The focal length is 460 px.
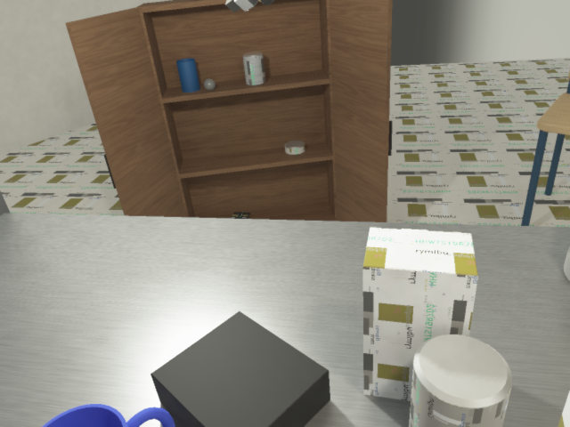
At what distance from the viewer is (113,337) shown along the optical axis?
58.5 centimetres

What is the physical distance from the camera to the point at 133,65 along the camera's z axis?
1.514 metres

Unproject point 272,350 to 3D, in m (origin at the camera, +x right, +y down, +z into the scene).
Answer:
(-0.014, 0.144, 0.482)

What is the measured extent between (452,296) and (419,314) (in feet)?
0.114

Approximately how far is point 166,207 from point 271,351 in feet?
4.508

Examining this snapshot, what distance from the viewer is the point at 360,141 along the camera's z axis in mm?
1651

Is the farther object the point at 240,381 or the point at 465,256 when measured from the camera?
the point at 240,381

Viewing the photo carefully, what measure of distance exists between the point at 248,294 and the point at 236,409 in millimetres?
225

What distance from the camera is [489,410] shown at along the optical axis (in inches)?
13.32

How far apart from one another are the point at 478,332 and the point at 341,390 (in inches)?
7.18

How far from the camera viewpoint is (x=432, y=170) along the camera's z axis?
2376 mm

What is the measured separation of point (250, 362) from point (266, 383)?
33 mm

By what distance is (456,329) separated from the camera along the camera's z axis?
40.4 cm

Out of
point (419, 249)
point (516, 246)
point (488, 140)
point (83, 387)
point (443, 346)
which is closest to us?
point (443, 346)

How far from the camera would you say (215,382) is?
0.452 meters

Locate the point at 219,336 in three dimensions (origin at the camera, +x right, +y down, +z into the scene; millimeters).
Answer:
(-72, 137, 506)

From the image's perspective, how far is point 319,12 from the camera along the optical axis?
1721 mm

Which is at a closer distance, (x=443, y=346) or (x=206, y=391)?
(x=443, y=346)

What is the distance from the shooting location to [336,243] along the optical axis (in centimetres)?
72.5

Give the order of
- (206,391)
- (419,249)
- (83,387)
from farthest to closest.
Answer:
(83,387) > (206,391) > (419,249)

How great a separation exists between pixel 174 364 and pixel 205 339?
43 mm

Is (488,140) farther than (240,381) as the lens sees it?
Yes

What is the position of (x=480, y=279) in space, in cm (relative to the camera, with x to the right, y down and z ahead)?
(26.5, 9.0, 61.8)
